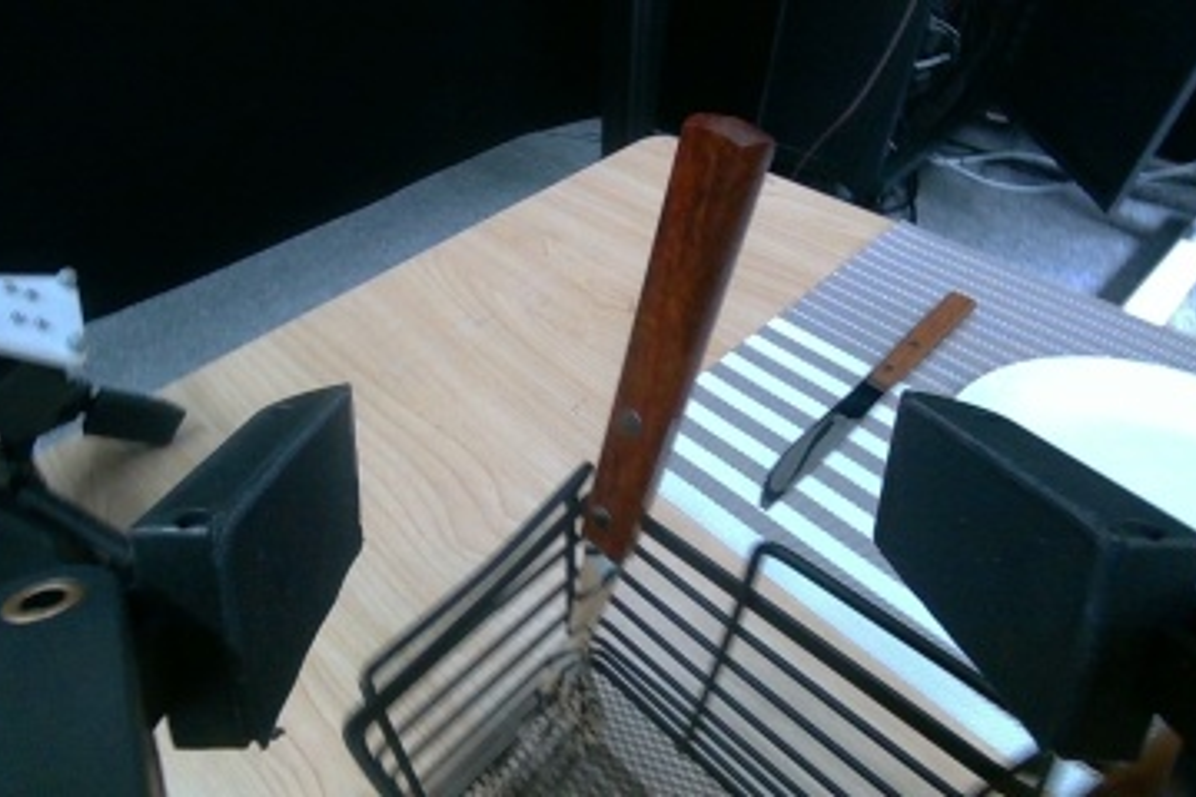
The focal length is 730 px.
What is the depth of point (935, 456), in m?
0.085
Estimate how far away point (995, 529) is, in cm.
7.6
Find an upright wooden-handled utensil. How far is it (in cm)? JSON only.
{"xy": [672, 317], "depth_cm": 13.8}
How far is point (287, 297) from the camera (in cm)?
143.7
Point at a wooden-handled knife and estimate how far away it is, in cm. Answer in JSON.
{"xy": [868, 393], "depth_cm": 37.4}
